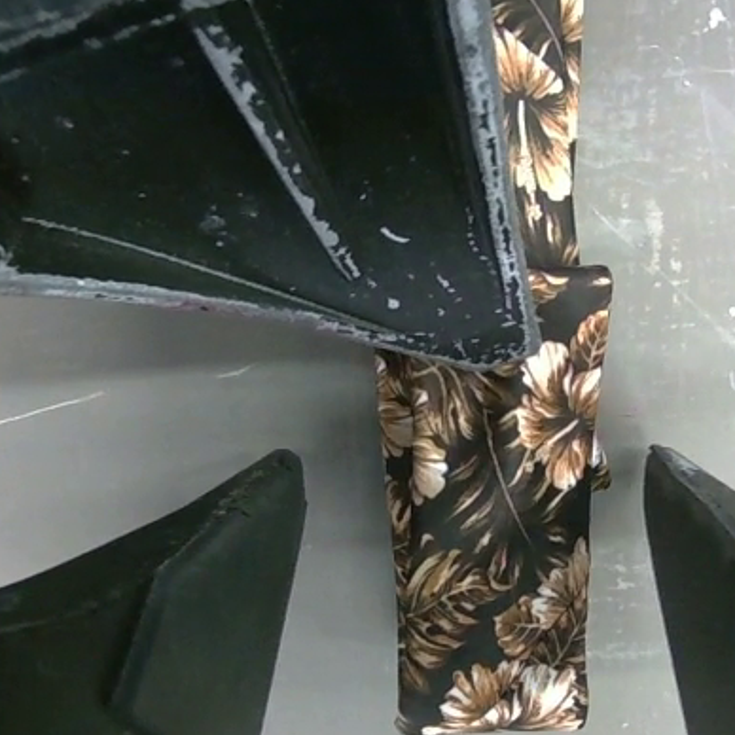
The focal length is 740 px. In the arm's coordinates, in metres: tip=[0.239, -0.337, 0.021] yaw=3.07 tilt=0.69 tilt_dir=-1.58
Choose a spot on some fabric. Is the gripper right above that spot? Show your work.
Fabric: at (497, 466)
Where the gripper would land: (471, 467)
Offset right in the image ≈ 0.006 m
Offset up in the image ≈ 0.003 m
Image right, in the arm's axes = (cos(yaw), sin(yaw)) = (cos(3.07), sin(3.07)) = (-0.997, 0.072)
Image up, in the arm's axes = (-sin(yaw), cos(yaw)) = (-0.072, -0.997)
Move = offset right · image right + offset up · image up = 0.006 · (-0.997, 0.072) + 0.003 · (-0.072, -0.997) = (-0.006, -0.003) m
New position = tip + move = (0.239, -0.337) + (-0.006, -0.003) = (0.233, -0.340) m
Distance to move = √((-0.006)² + (-0.003)²) = 0.007 m
Lined up (within 0.02 m)? 0.007 < 0.02, so yes
